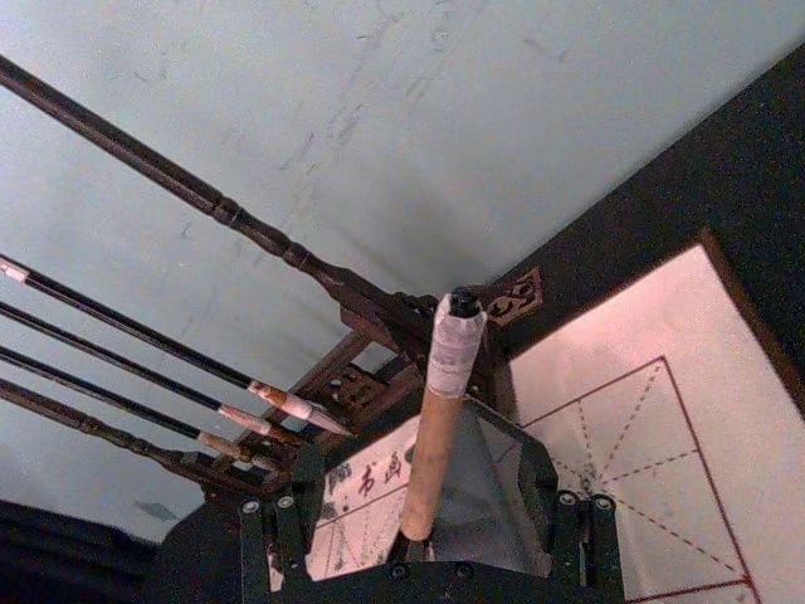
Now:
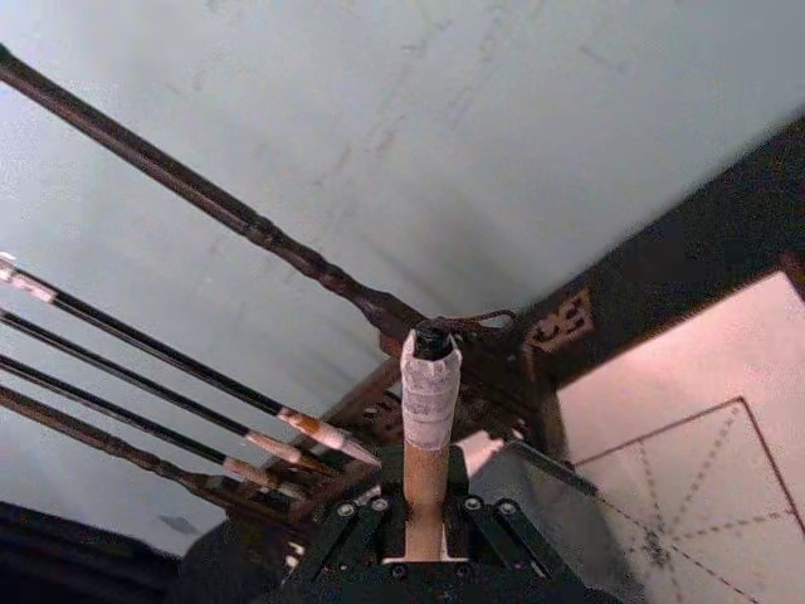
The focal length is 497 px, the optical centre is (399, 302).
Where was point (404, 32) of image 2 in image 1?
[360, 23]
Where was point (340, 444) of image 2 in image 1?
[308, 415]
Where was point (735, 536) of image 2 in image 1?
[652, 475]
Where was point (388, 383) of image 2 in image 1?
[351, 355]
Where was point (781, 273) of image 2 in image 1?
[700, 246]
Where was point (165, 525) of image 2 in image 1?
[142, 511]
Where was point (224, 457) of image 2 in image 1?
[198, 432]
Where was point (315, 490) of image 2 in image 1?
[286, 462]
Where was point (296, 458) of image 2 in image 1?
[267, 430]
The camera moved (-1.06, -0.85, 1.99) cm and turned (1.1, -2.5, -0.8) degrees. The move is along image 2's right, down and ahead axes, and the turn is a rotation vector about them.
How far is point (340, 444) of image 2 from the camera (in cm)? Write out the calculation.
In image 1: (308, 415)
Lens distortion: small
With the camera's turn undone = (308, 415) rotated by (-1.1, 2.5, 0.8) degrees = (328, 423)
Parallax in y = 423 - 444 = -21 px
Pixels from centre = 423 - 302 = 121 px
Depth = (focal length · move down - pixels from centre · move ahead) / parallax = (497 · (-0.85) - 121 · 1.99) / (-21) = (-422.45 - 240.79) / (-21) = -663.24 / (-21) = 31.6 cm
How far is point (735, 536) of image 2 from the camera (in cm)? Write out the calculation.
In image 1: (652, 475)
Lens distortion: small
With the camera's turn undone = (652, 475) rotated by (-1.1, 2.5, 0.8) degrees = (679, 494)
Parallax in x = 679 - 735 = -56 px
Pixels from centre = 679 - 399 = 280 px
Depth = (focal length · move right - pixels from centre · move ahead) / parallax = (497 · (-1.06) - 280 · 1.99) / (-56) = (-526.82 - 557.2) / (-56) = -1084.02 / (-56) = 19.4 cm
